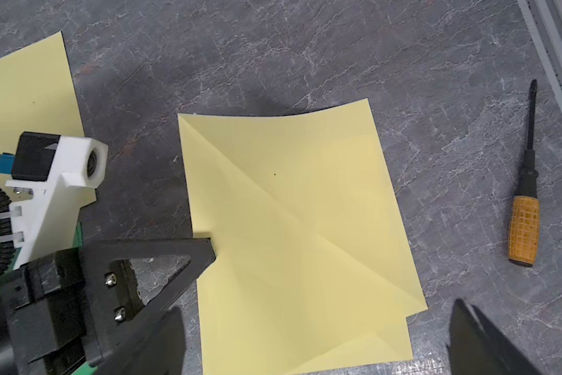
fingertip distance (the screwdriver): 28.2 cm.
